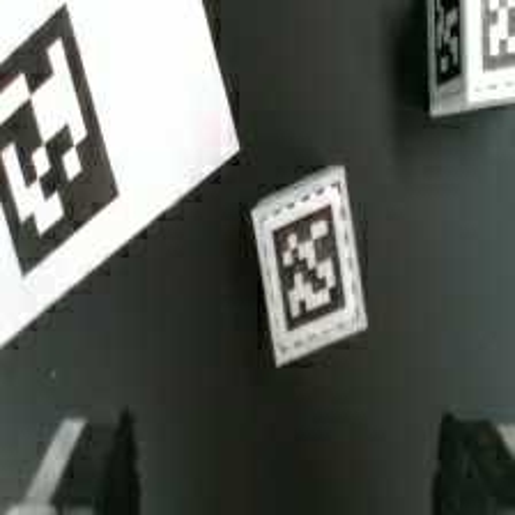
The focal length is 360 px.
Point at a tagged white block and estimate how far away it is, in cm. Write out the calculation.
Pixel: (304, 233)
Edges: (264, 273), (357, 258)
Size in pixels = √((357 - 264)² + (273 - 258)²) = 94 px
True size ≈ 3.0 cm
Distance = focal length × true size / size in pixels = 360 × 3.0 / 94 = 11.5 cm
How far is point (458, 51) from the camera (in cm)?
11.7
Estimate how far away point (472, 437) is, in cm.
7.7
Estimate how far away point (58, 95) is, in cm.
15.0
